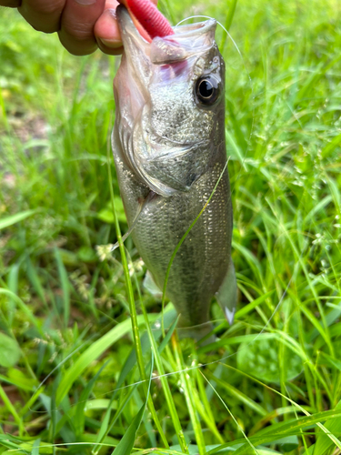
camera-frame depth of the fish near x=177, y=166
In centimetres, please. 18.1 centimetres
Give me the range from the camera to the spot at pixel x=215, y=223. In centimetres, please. 19.4 centimetres
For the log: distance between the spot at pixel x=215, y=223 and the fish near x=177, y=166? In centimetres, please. 3.4 centimetres
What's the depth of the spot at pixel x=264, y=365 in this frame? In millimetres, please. 211 millimetres
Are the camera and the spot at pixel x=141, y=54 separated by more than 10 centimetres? yes
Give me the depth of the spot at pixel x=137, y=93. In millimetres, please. 175 millimetres
